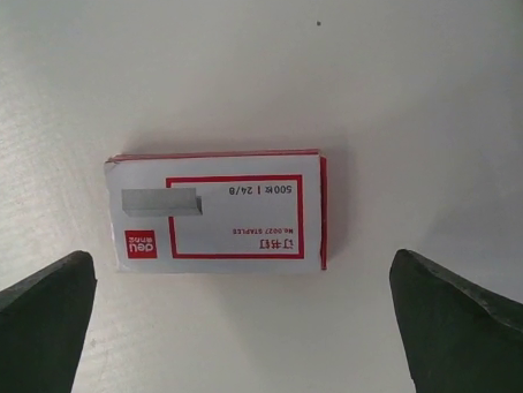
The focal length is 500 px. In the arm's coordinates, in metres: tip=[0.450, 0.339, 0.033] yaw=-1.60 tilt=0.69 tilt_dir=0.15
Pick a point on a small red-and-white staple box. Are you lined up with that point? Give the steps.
Small red-and-white staple box: pixel (217, 212)
Where the gripper would land if lowered vertically: (245, 252)
Offset right in the image ≈ -0.009 m
Offset up in the image ≈ 0.013 m
Image right, in the arm's axes = (cos(yaw), sin(yaw)) = (cos(-1.60), sin(-1.60)) = (-0.029, -1.000)
Image up, in the arm's axes = (-sin(yaw), cos(yaw)) = (1.000, -0.029)
Move = offset right × image right + offset up × image up = -0.009 × (-0.029, -1.000) + 0.013 × (1.000, -0.029) = (0.013, 0.009) m
New position = tip + move = (0.450, 0.339) + (0.013, 0.009) = (0.463, 0.348) m
Distance to move = √(0.013² + 0.009²) = 0.016 m
Lined up (within 0.02 m)? 0.016 < 0.02, so yes
